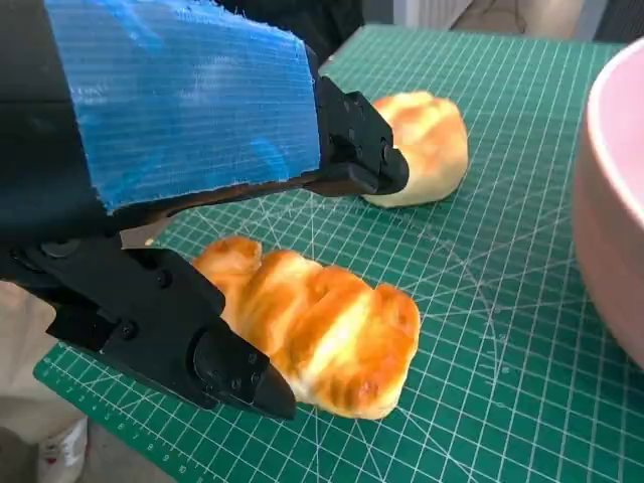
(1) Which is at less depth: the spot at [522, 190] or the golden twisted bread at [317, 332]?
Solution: the golden twisted bread at [317, 332]
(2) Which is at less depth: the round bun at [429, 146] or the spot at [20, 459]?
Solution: the round bun at [429, 146]
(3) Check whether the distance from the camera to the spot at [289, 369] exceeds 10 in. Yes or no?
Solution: no
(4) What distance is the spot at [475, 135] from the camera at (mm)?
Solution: 285 mm
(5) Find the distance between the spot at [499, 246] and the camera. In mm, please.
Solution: 220 mm
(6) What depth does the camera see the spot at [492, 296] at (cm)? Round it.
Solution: 20 cm
